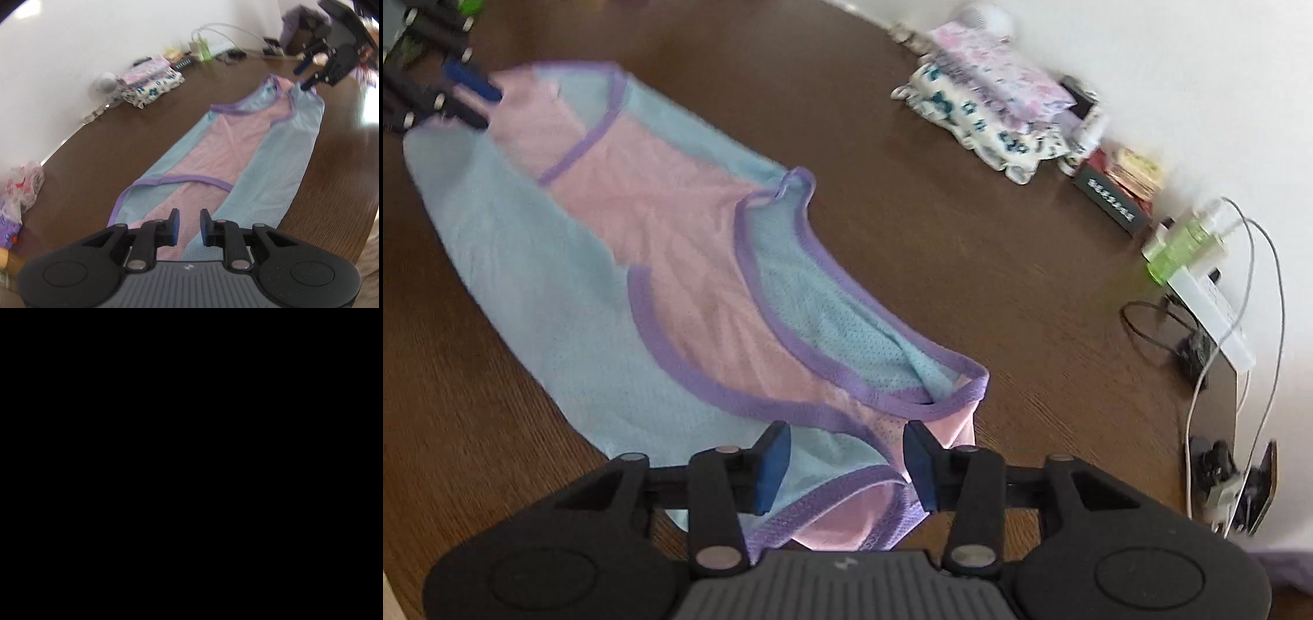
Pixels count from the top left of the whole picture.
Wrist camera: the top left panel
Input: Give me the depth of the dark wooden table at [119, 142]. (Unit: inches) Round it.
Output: The dark wooden table at [119, 142] sits about 15 in away.
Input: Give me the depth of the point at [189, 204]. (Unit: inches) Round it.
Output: The point at [189, 204] sits about 9 in away.
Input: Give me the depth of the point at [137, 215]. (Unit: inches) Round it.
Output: The point at [137, 215] sits about 10 in away.
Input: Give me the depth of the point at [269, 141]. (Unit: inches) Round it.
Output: The point at [269, 141] sits about 10 in away.
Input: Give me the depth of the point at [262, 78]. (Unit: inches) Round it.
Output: The point at [262, 78] sits about 16 in away.
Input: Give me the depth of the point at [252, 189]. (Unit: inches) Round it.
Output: The point at [252, 189] sits about 9 in away.
